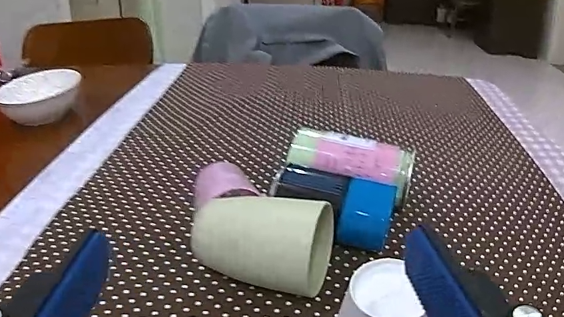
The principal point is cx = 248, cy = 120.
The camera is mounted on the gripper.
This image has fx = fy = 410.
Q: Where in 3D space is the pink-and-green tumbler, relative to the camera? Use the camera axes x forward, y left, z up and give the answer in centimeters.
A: (41.1, -10.0, -3.6)
